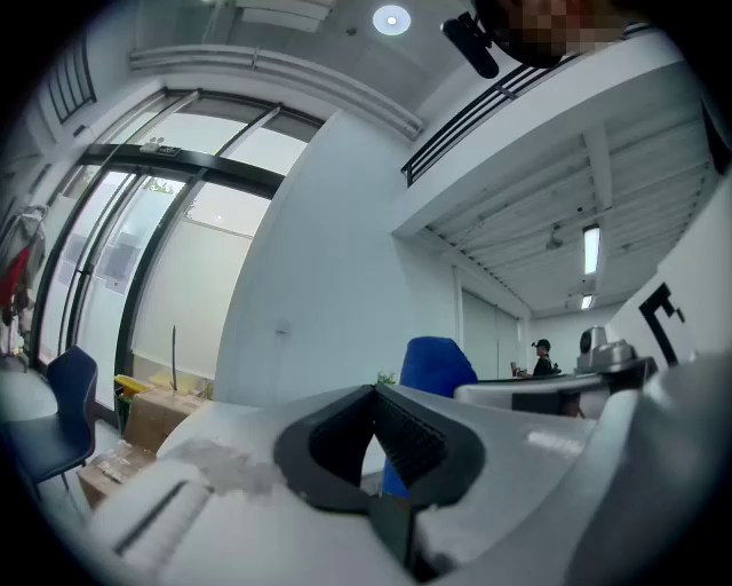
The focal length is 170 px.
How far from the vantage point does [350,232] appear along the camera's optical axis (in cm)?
145.5

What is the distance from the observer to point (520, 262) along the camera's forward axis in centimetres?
209.0

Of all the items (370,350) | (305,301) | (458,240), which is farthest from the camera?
(458,240)

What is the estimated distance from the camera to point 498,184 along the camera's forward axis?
118.9 centimetres

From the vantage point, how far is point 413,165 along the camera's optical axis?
1.96 metres

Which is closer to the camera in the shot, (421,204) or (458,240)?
(421,204)

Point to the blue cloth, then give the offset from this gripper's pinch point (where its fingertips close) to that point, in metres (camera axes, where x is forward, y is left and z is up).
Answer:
[437,364], offset (0.027, -0.049, -0.004)

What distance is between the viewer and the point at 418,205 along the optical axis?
4.671 feet

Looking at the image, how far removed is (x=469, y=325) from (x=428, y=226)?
1619mm

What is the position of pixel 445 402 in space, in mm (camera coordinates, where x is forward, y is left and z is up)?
(75, -37, -53)

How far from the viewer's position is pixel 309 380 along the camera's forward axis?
1043 mm

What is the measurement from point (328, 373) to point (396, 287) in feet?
3.06

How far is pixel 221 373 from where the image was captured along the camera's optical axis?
76.7cm

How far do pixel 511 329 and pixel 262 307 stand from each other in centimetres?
470.3

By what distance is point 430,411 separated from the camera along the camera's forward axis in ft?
0.22

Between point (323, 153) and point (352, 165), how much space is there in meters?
0.35

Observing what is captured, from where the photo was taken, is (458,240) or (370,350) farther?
(458,240)

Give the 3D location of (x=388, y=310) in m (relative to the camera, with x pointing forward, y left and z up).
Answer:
(1.484, -0.148, -0.119)
